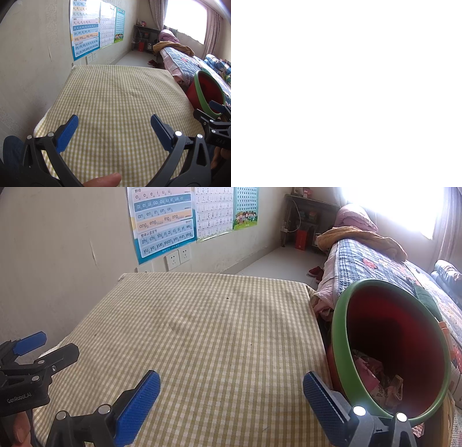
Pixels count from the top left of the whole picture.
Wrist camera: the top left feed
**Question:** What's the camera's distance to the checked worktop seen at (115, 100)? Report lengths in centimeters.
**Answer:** roughly 28.6 centimeters

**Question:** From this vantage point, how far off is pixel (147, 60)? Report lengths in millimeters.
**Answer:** roughly 1744 millimeters

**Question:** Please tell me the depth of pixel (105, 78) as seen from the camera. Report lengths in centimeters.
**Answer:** roughly 37.4 centimeters

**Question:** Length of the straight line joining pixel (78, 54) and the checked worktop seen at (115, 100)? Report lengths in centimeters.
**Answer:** roughly 58.3 centimeters

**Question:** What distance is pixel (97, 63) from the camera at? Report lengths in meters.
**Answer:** roughly 0.986 meters

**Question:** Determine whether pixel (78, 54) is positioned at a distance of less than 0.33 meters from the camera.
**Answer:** no

